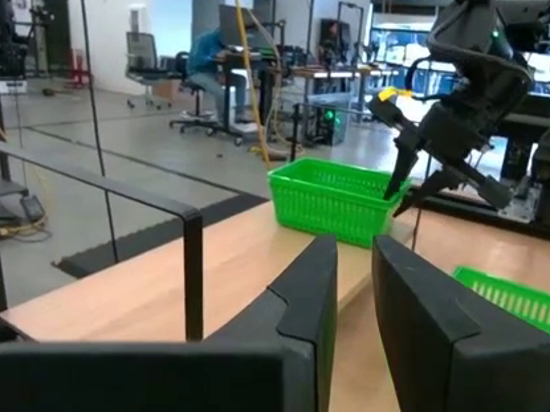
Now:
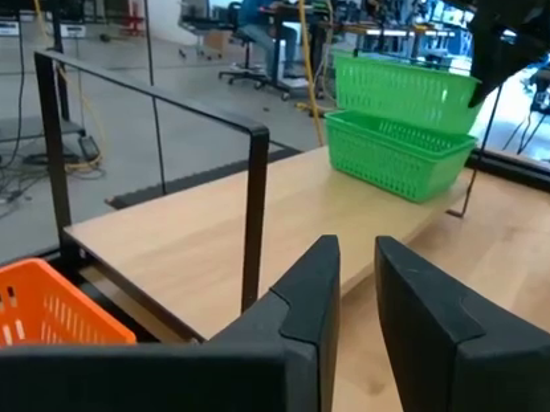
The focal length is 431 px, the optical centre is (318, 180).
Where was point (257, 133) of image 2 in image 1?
[190, 217]
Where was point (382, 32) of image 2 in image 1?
[329, 74]
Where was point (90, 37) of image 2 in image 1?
[32, 92]
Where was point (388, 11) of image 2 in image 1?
[334, 54]
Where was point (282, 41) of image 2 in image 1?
[232, 88]
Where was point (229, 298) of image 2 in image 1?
hidden
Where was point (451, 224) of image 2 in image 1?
hidden
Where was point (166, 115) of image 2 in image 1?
[115, 168]
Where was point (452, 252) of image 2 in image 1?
hidden
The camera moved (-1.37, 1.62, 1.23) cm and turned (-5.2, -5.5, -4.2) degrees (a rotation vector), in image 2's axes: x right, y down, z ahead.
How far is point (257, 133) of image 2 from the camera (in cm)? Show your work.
Match in image 1: (190, 217)
Lens distortion: small
Corrected for the turn = (190, 217) rotated by (5.2, 5.5, 4.2) degrees = (233, 170)
Shift in y = 170 - 133 = 37 px
Pixels from centre = 170 - 180 = -10 px
Depth = (focal length * move down - pixels from centre * move ahead) / shift = (431 * 1.62 - (-10) * 1.23) / 37 = (698.22 - (-12.3)) / 37 = 710.52 / 37 = 19.2 cm
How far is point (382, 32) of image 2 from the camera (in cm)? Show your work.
Match in image 1: (329, 74)
Lens distortion: small
Corrected for the turn = (329, 74) rotated by (5.2, 5.5, 4.2) degrees = (381, 33)
Shift in x = 381 - 382 = -1 px, too small to triangulate
Estimated depth ≈ 406.9 cm
